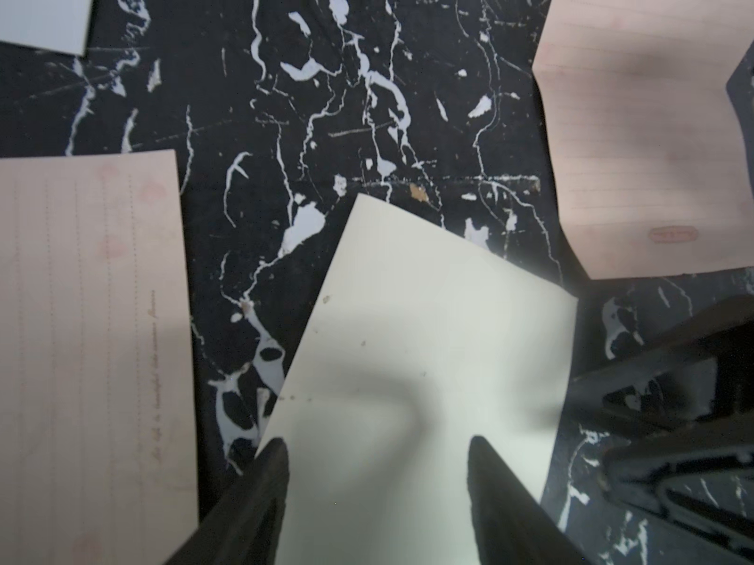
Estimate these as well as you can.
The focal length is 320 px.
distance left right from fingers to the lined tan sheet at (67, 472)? left 3.6 inches
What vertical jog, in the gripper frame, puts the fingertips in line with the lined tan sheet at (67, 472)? down 0.1 inches
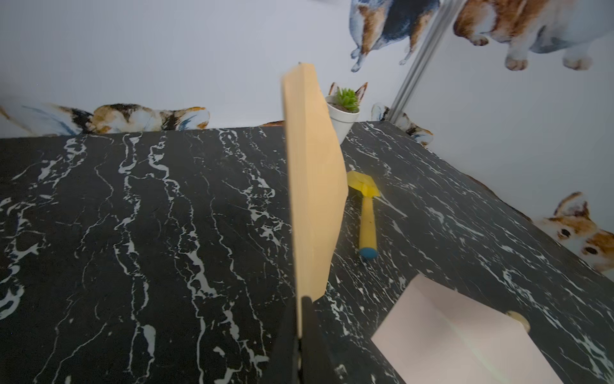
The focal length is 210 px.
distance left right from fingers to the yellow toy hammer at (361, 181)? right 4.5 inches
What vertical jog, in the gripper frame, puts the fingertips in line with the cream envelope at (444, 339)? down 7.2 inches
